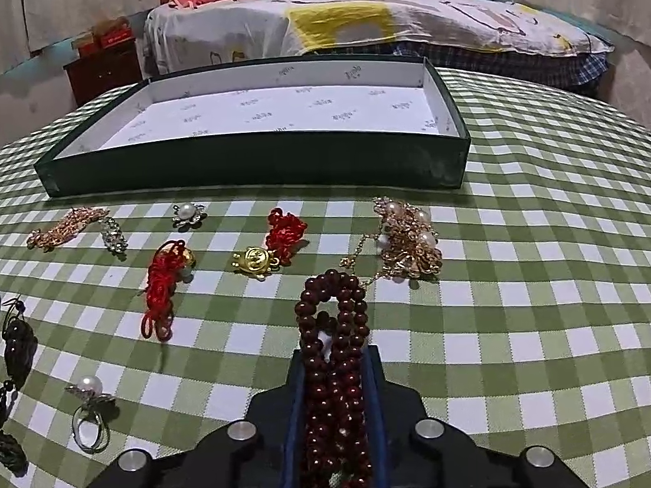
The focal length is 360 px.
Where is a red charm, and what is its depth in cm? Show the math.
Position in the image: (287, 231)
Edge pixels: (273, 252), (291, 213)
Apparent span = √((291 − 273)² + (252 − 213)²) = 43 px
Actual span ≈ 2.1 cm
Distance = focal length × actual span / apparent span = 360 × 2.1 / 43 = 17.6 cm
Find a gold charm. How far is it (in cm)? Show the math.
Position in the image: (257, 263)
Edge pixels: (233, 254), (277, 270)
Apparent span = √((277 − 233)² + (270 − 254)²) = 47 px
Actual span ≈ 2.3 cm
Distance = focal length × actual span / apparent span = 360 × 2.3 / 47 = 17.6 cm
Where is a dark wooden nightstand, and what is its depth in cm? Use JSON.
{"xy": [93, 74], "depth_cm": 154.0}
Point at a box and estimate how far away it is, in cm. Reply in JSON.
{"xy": [329, 120], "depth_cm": 28.5}
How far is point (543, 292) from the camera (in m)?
0.152
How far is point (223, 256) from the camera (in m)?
0.176
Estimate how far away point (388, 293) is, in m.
0.156
